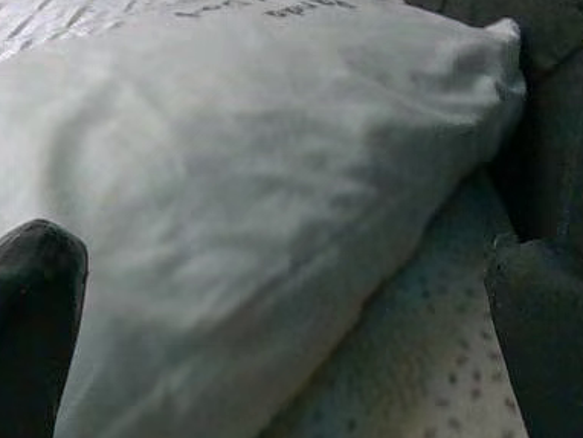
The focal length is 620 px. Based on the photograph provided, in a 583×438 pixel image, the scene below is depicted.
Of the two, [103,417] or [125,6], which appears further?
[125,6]

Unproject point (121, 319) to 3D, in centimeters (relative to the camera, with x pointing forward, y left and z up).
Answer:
(21.8, 6.1, -3.6)

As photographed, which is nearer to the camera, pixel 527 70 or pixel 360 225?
pixel 360 225

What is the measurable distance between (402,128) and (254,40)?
0.341 ft

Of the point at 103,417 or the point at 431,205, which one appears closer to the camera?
the point at 103,417

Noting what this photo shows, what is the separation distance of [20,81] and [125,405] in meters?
0.20

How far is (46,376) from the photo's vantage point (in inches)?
3.18

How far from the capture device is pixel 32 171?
25.3cm

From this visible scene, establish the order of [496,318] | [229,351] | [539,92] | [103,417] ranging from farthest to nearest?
[539,92]
[229,351]
[103,417]
[496,318]

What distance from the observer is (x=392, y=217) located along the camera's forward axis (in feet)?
1.16

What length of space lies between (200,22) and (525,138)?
0.857ft

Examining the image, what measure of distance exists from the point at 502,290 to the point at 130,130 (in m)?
0.22

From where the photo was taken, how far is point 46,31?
2.726ft

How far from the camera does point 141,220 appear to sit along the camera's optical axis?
0.828ft

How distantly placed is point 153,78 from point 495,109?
24.8 cm

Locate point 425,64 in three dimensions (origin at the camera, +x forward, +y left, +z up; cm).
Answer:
(42.6, -8.9, 10.3)

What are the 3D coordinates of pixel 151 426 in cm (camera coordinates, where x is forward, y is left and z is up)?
(21.2, 4.9, -7.3)

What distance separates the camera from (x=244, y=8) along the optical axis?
0.43 m

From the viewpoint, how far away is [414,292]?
42.8cm

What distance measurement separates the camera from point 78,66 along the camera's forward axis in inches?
13.17

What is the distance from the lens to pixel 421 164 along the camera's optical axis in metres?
0.38

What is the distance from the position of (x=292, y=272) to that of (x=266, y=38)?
0.17 m

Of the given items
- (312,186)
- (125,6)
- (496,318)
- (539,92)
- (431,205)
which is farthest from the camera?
(125,6)
